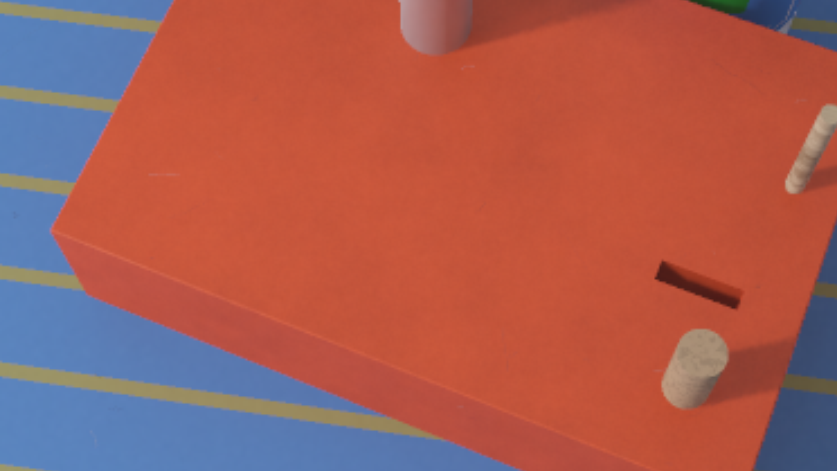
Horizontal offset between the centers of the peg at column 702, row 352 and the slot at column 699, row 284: 1.0 in
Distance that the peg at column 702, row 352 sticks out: 1.0 in
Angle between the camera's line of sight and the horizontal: 69°
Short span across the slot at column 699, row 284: 0.2 in
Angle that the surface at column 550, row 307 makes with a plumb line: 90°
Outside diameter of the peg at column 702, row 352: 0.5 in
